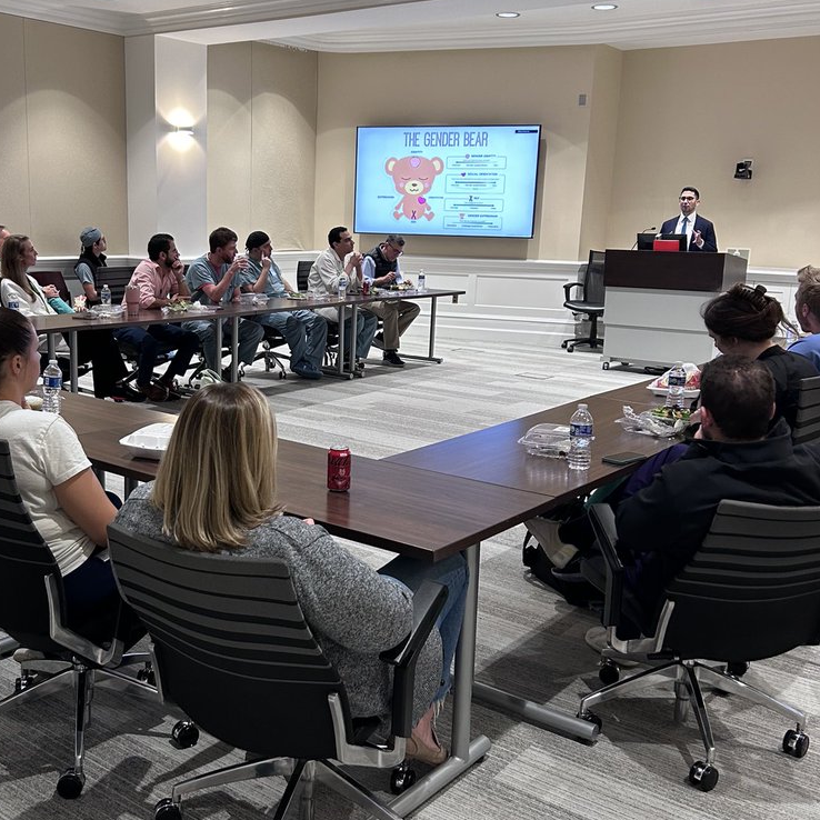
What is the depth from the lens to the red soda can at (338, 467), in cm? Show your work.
Opposite edges: (339, 447), (338, 493)
Physical size across the line of sight ≈ 13.3 cm
Apparent size = √((339 - 338)² + (493 - 447)²) = 46 px
Focal length ≈ 970 px
Distance from the camera = focal length × physical size / apparent size = 970 × 13.3 / 46 = 280.5 cm
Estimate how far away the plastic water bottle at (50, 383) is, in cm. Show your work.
Opposite edges: (53, 359), (50, 412)
Physical size across the line of sight ≈ 22.5 cm
Apparent size = √((53 - 50)² + (412 - 359)²) = 53 px
Distance from the camera = focal length × physical size / apparent size = 970 × 22.5 / 53 = 411.8 cm
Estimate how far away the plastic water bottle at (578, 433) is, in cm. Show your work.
Opposite edges: (583, 402), (578, 471)
Physical size across the line of sight ≈ 22.9 cm
Apparent size = √((583 - 578)² + (471 - 402)²) = 69 px
Distance from the camera = focal length × physical size / apparent size = 970 × 22.9 / 69 = 321.9 cm
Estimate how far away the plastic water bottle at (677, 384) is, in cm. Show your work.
Opposite edges: (676, 364), (676, 411)
Physical size across the line of sight ≈ 20.6 cm
Apparent size = 411 - 364 = 47 px
Distance from the camera = focal length × physical size / apparent size = 970 × 20.6 / 47 = 425.1 cm
